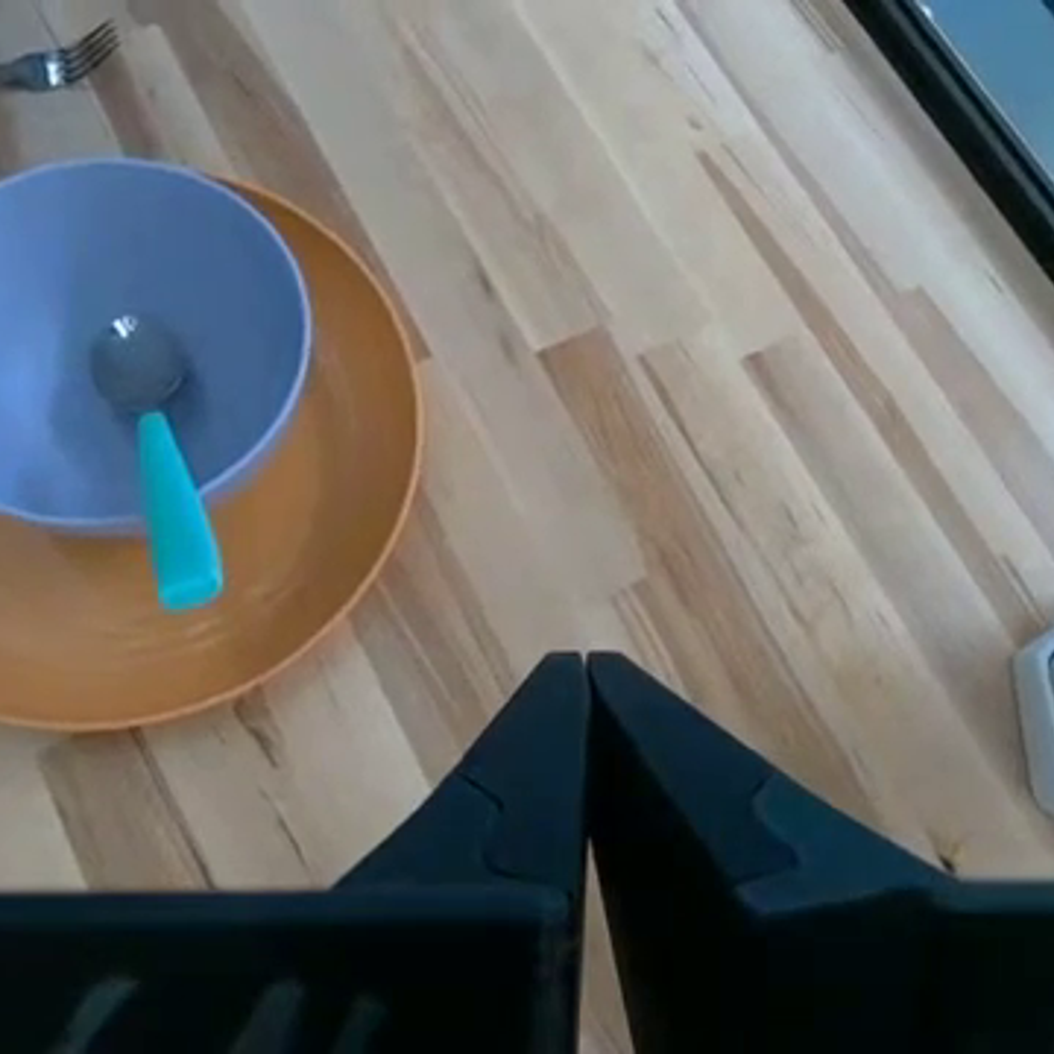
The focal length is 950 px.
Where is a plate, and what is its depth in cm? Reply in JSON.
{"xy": [1, 613], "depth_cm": 38.1}
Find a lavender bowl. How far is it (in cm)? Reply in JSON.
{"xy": [86, 244], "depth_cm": 38.2}
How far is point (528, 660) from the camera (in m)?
0.405
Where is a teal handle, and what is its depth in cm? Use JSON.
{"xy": [182, 546], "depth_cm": 28.2}
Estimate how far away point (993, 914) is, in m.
0.035
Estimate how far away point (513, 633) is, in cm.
40.8
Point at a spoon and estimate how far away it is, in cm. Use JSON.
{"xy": [139, 364], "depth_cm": 39.9}
